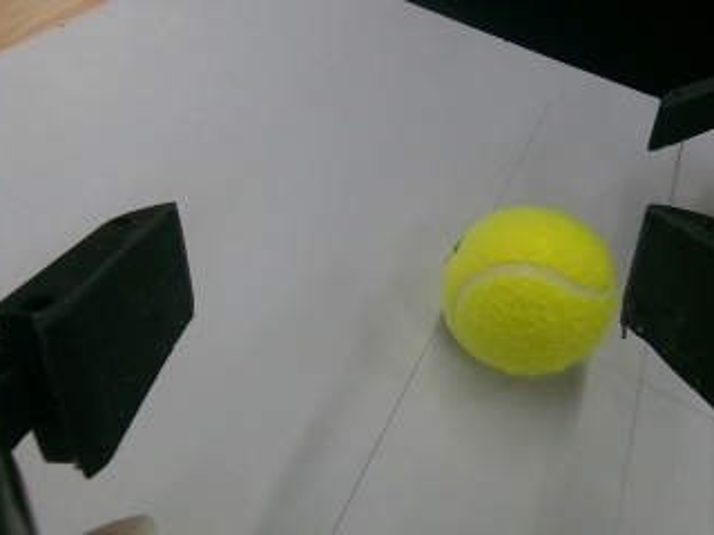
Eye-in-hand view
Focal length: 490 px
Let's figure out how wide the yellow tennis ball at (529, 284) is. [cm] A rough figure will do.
6 centimeters
